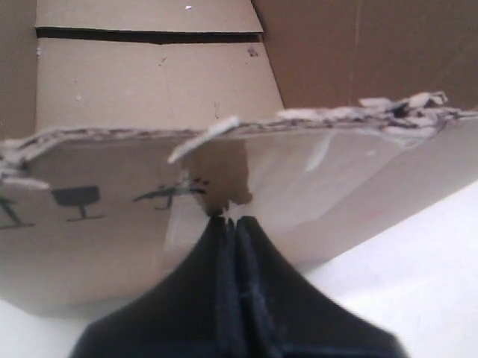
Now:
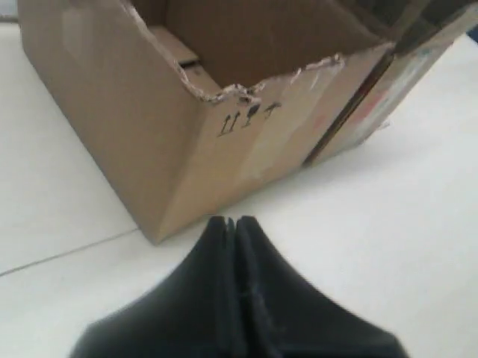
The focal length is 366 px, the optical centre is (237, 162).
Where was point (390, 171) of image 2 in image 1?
out of view
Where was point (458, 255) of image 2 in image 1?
out of view
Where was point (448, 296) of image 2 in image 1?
out of view
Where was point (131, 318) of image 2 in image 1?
on the gripper
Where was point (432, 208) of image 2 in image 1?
out of view
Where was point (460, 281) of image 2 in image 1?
out of view
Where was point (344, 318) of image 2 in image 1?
on the gripper
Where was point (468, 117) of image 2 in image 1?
out of view
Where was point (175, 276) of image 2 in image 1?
on the gripper
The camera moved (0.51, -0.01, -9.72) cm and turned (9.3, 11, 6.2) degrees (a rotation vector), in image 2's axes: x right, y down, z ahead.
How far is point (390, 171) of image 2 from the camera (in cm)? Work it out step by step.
Same point in image 1: out of view, so can't triangulate
Estimated depth ≈ 48.7 cm
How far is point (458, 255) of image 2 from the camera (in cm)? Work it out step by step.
Same point in image 1: out of view, so can't triangulate
Estimated depth ≈ 42.5 cm
